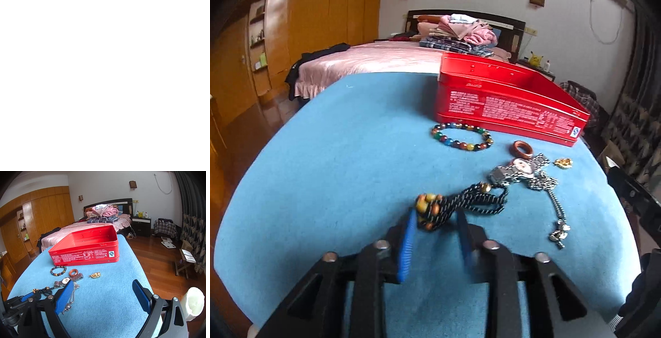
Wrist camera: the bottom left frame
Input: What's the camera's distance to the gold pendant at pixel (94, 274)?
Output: 19.9 centimetres
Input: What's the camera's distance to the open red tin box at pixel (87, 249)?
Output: 21.7 centimetres
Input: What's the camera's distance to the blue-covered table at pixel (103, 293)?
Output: 15.7 centimetres
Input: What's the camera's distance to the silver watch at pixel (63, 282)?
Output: 18.6 centimetres
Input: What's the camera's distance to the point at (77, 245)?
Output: 41.0 centimetres
